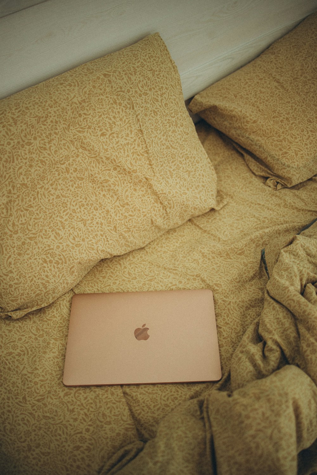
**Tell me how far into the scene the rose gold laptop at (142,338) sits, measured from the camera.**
About 27.8 inches

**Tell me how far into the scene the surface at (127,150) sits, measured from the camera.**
About 29.6 inches

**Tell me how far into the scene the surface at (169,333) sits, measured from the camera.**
About 28.0 inches

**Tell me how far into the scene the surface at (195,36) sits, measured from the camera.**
About 37.1 inches

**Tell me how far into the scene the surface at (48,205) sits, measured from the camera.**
About 27.9 inches

